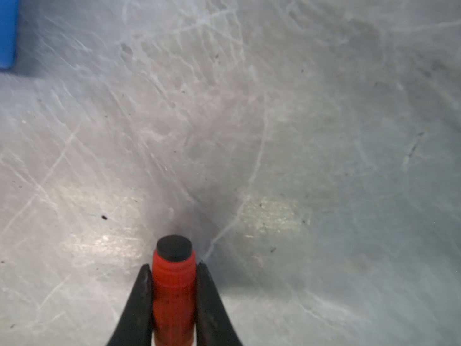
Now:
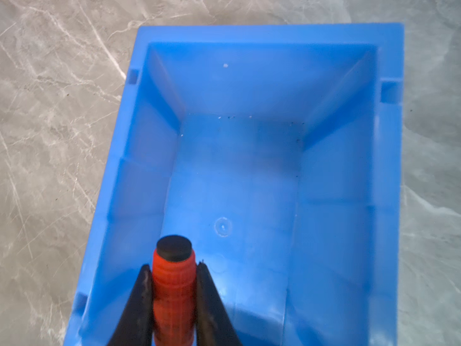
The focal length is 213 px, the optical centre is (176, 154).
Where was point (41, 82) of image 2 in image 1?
out of view
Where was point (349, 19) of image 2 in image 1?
out of view
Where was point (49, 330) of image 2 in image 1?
out of view
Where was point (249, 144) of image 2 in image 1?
out of view
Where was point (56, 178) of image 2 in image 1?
out of view
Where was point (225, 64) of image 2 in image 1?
out of view
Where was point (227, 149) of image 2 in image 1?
out of view
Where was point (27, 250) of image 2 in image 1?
out of view
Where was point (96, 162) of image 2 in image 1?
out of view
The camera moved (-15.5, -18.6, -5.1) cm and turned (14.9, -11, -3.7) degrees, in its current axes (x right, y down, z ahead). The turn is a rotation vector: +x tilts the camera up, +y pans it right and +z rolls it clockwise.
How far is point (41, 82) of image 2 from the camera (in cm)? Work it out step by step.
Same point in image 1: out of view, so can't triangulate
Depth by eye ≈ 31.8 cm
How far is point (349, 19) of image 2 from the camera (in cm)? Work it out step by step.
Same point in image 1: out of view, so can't triangulate
Depth by eye ≈ 22.4 cm
